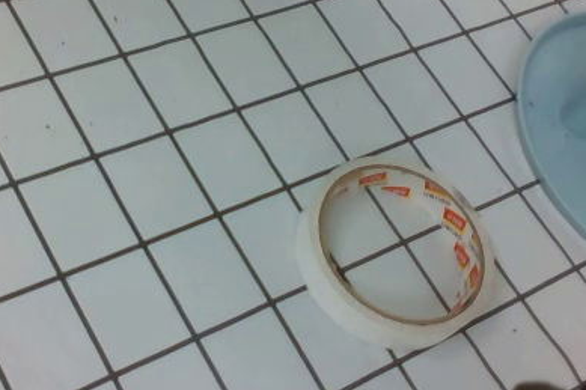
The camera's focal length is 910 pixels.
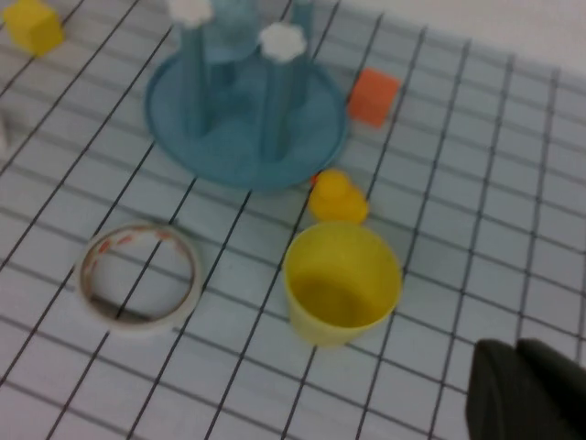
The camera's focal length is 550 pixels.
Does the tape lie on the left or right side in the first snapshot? Right.
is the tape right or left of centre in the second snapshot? Left.
